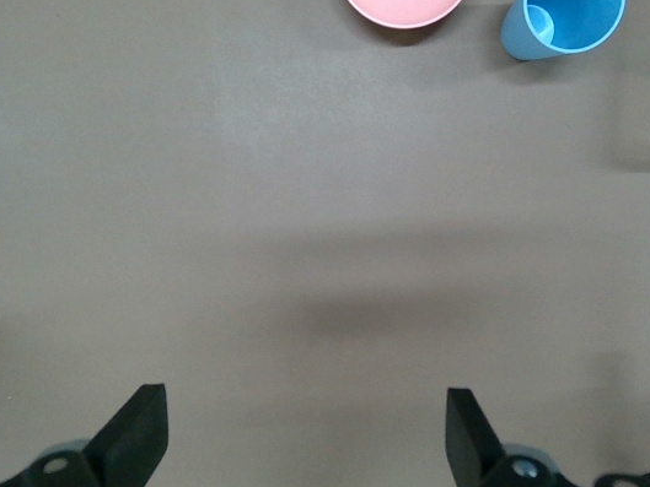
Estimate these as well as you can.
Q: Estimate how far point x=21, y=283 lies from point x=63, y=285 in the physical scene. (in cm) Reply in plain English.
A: I get 4.9 cm.
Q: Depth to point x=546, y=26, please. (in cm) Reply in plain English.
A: Close to 47.1 cm.
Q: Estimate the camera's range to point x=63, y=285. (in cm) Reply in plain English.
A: Around 55.6 cm.
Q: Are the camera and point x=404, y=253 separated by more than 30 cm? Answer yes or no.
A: yes
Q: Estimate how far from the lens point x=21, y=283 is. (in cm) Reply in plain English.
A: Depth: 55.9 cm.
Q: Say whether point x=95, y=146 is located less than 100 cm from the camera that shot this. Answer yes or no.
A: yes
